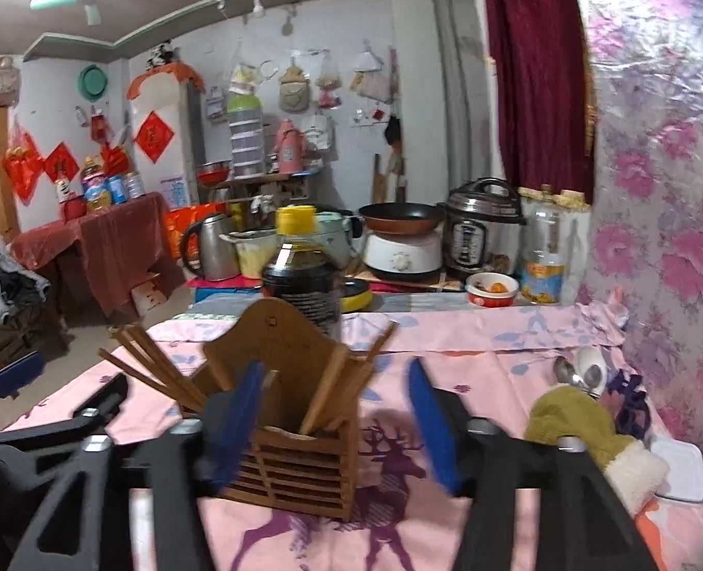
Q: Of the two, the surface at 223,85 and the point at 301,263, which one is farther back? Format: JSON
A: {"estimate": "surface at 223,85"}
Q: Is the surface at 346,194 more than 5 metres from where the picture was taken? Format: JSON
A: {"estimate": false}
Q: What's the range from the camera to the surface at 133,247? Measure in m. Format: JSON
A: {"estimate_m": 1.60}
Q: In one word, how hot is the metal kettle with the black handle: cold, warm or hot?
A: Unknown, as a photo can't show me its temperature.
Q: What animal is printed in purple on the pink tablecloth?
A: A deer with antlers is printed on it in purple.
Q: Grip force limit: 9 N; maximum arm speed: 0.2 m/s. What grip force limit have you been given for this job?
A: 9 N
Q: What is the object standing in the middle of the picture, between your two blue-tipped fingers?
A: It is a wooden utensil holder with slatted sides and wooden sticks in it.
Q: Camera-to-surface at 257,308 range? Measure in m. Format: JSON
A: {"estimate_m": 0.25}
